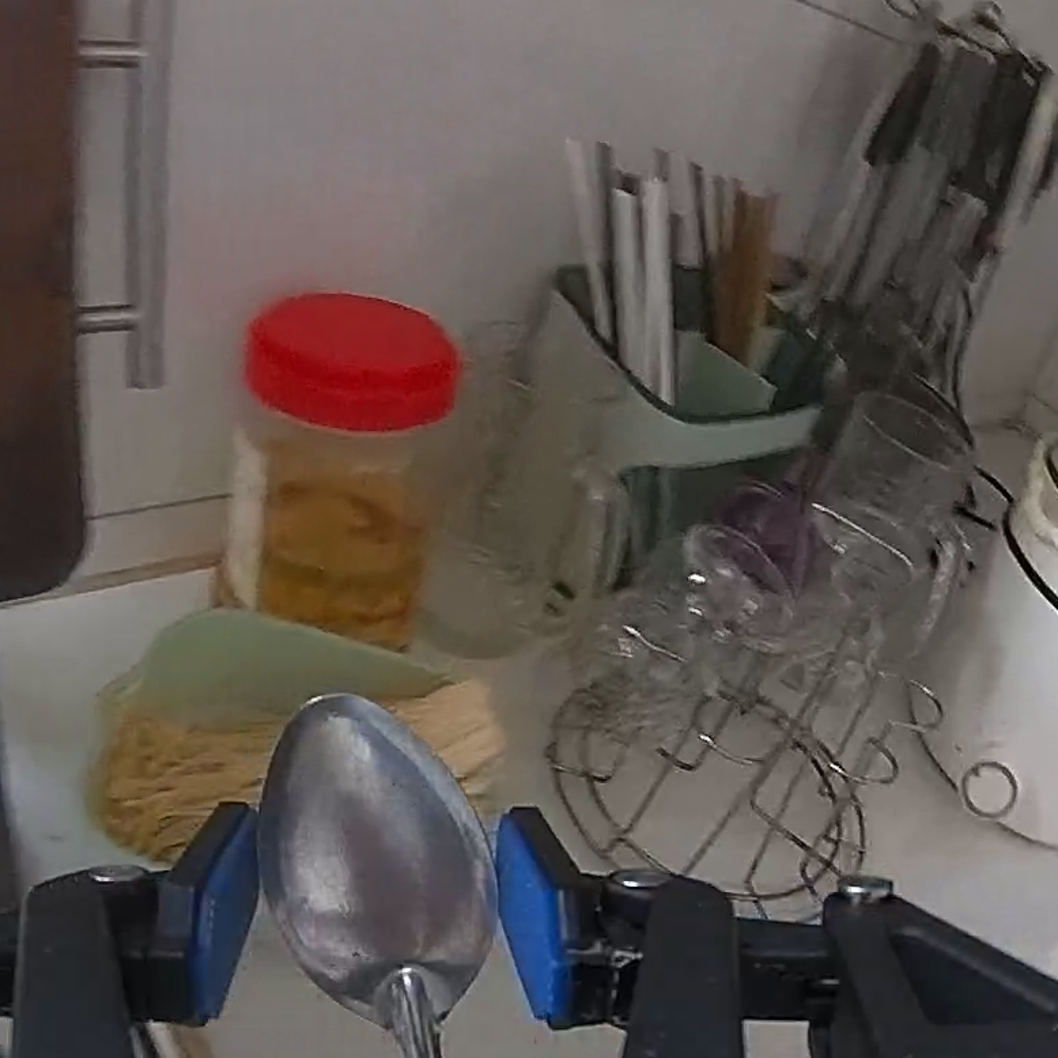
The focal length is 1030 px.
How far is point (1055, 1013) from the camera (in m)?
0.067
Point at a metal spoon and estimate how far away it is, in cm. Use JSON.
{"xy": [378, 865], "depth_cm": 15.9}
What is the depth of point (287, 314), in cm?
42.8
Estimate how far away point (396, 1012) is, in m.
0.151
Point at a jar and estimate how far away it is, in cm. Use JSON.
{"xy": [348, 380], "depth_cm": 39.9}
